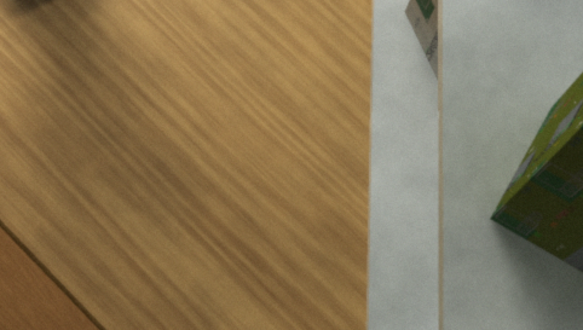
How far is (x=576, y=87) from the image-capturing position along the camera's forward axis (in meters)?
0.545

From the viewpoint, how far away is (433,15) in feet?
2.713

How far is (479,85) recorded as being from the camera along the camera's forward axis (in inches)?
23.82

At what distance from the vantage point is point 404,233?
0.831 m

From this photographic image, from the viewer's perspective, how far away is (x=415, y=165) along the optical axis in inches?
33.36

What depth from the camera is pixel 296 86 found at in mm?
870

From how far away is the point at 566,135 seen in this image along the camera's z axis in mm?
478

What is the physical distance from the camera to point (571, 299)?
576 millimetres

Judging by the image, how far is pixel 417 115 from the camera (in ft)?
2.817
